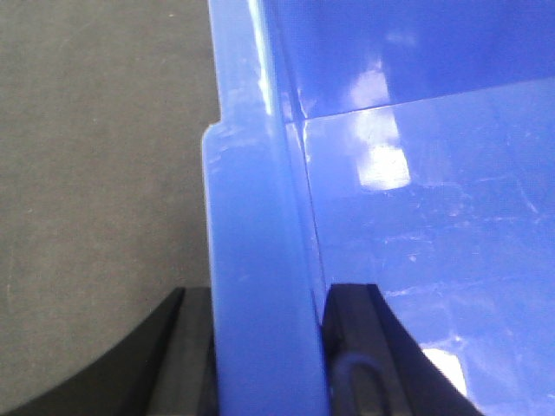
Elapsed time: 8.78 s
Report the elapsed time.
8.78 s

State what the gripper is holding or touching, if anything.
The gripper's fingers appear to be on either side of the rim of a blue plastic container.

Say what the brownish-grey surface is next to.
The brownish-grey surface is next to a blue plastic object.

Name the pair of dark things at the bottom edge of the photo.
The gripper's black fingers

Taking depth into account, what's the distance between the point at <91, 279> and the blue bin near <451, 259>?
Around 360 millimetres

Checking: how far is the point at <91, 279> from my camera right now?
Around 456 millimetres

